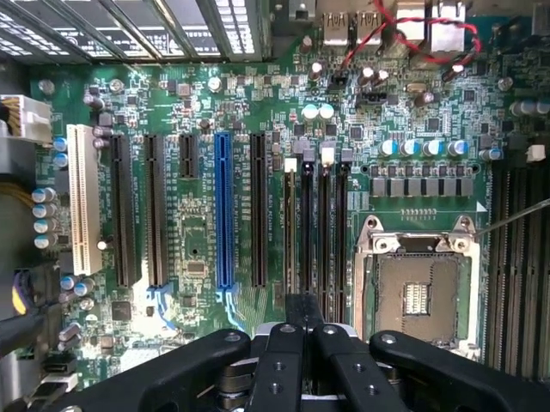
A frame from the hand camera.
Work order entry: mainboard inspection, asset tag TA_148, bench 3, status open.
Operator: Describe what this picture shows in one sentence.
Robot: A black robotic gripper reaches in over a green computer motherboard with expansion slots, memory slots and an open CPU socket inside a metal case.
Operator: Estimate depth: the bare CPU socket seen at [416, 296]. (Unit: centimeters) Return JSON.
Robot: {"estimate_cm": 21}
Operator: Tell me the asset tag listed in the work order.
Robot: Asset tag TA_148
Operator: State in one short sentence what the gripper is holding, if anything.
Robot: The gripper does not appear to be holding anything.
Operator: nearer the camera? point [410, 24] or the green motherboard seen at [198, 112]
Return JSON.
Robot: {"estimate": "point [410, 24]"}
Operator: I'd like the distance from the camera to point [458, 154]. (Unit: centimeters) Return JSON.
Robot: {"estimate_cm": 20}
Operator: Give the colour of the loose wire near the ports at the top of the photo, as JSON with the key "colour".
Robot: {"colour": "red"}
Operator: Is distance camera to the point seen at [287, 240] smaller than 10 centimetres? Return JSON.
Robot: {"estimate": false}
